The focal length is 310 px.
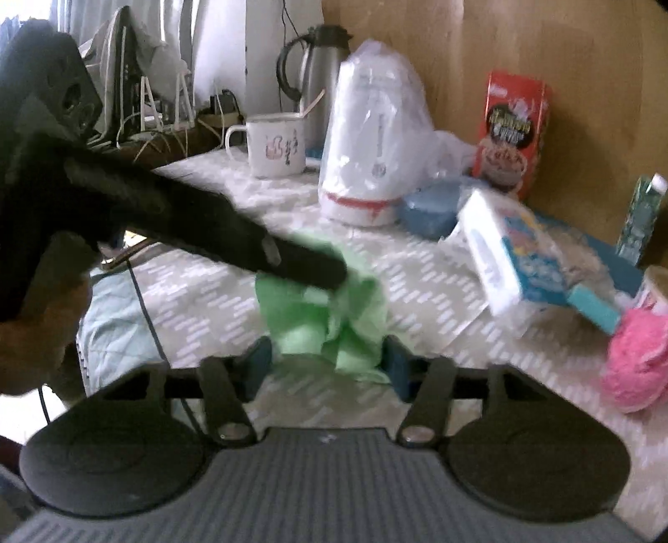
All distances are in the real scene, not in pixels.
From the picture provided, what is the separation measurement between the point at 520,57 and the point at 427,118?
0.304m

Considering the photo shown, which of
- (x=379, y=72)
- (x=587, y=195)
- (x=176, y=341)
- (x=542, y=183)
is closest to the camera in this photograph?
(x=176, y=341)

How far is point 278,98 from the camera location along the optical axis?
719 mm

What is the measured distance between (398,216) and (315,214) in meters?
0.082

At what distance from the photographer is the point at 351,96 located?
23.8 cm

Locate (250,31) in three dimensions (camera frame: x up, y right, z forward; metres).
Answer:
(0.577, -0.188, 0.584)

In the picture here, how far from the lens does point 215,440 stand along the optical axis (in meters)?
0.053

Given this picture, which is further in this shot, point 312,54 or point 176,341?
point 312,54

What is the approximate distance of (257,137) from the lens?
14.92 inches

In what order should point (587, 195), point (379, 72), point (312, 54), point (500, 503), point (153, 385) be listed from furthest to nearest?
point (312, 54), point (587, 195), point (379, 72), point (153, 385), point (500, 503)

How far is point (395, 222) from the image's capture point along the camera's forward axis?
0.287 m

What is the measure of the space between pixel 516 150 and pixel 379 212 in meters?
0.230

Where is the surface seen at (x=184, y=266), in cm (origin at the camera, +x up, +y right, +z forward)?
(-0.1, -11.3, 22.9)

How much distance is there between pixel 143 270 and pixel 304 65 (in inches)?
19.27

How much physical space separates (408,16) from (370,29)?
3.76 inches

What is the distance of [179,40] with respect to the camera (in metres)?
0.738

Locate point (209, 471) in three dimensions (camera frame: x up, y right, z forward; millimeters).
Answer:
(-36, -21, 42)

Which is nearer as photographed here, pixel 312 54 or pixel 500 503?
pixel 500 503

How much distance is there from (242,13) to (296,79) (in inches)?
11.75

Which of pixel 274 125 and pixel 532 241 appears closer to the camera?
pixel 532 241

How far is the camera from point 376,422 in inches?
4.93

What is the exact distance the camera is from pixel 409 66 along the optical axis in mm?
223

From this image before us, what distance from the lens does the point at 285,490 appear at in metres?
0.040
